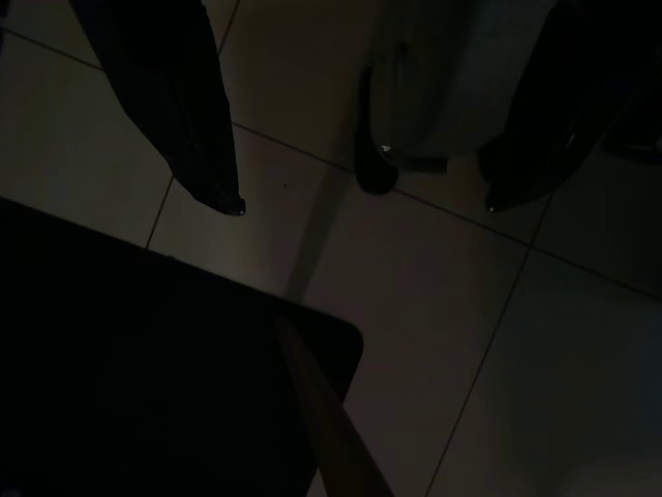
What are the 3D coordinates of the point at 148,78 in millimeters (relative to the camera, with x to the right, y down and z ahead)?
(-30, -29, 66)

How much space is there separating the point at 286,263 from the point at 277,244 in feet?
0.108

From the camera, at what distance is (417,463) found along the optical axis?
71.0 centimetres

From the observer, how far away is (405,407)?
2.284ft

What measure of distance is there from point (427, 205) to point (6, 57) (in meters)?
0.696

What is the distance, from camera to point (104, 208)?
0.654 metres

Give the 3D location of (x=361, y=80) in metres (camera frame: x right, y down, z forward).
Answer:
(0.045, -0.270, 0.631)

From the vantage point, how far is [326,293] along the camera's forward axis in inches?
26.29

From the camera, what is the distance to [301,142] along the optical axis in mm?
638

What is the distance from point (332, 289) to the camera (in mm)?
667

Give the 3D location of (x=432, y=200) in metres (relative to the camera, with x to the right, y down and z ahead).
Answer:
(0.160, -0.087, 0.652)

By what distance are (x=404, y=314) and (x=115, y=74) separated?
641 mm

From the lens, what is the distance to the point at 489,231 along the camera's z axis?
26.04 inches

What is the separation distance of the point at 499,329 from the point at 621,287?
217mm

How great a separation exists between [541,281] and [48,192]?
81.6 centimetres

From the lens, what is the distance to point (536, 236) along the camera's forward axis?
2.186ft

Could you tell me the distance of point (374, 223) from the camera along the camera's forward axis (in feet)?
2.146

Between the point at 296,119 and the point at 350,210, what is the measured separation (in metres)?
0.164
